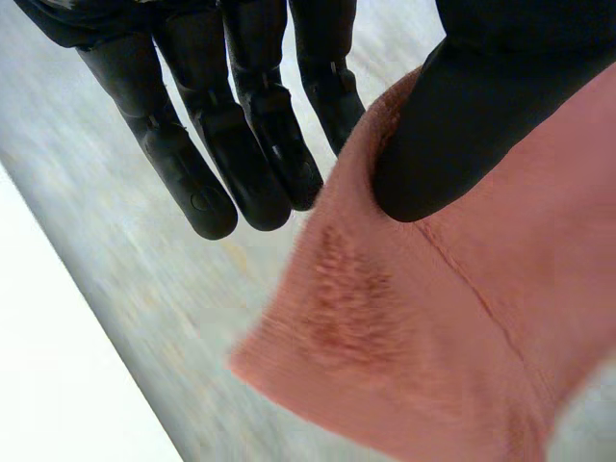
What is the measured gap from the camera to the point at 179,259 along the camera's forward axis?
1.764ft

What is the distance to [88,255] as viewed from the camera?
55.6 centimetres

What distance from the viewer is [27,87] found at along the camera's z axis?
59.7 cm

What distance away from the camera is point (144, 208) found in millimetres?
552

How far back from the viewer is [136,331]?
535 mm

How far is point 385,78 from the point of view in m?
0.58

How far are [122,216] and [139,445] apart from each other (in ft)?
1.03

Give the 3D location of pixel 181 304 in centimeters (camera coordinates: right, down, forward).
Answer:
(-17.9, 9.9, 53.1)

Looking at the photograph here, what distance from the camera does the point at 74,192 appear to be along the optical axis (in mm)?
570

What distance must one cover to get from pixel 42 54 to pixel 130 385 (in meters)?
0.53

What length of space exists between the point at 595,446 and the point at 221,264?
502 mm

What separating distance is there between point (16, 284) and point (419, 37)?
2.244ft

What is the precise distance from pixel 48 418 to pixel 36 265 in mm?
205

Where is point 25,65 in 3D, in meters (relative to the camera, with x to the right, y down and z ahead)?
(-0.455, -0.270, 0.601)

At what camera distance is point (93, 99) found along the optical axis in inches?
22.80

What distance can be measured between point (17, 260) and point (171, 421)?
0.31m

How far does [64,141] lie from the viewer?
58.0 centimetres

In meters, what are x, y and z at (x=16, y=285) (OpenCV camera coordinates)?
(-0.393, 0.069, 0.503)
